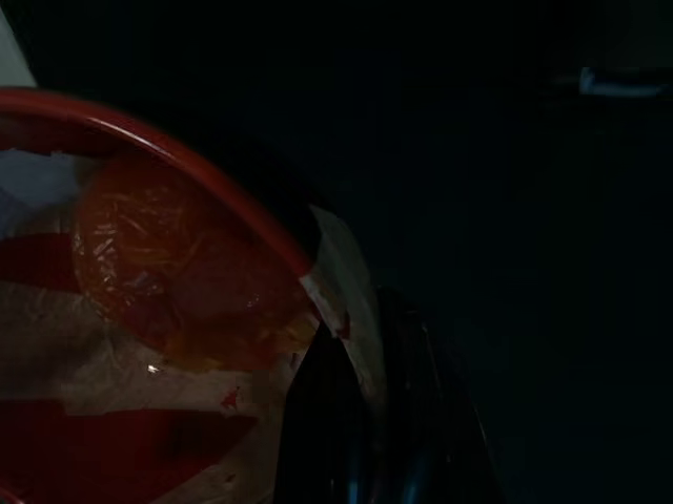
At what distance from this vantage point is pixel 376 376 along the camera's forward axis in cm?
6.7

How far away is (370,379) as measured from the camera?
67mm

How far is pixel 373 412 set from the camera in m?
0.066

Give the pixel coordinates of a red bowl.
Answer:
(159,316)

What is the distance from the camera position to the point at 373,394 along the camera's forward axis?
2.63 inches
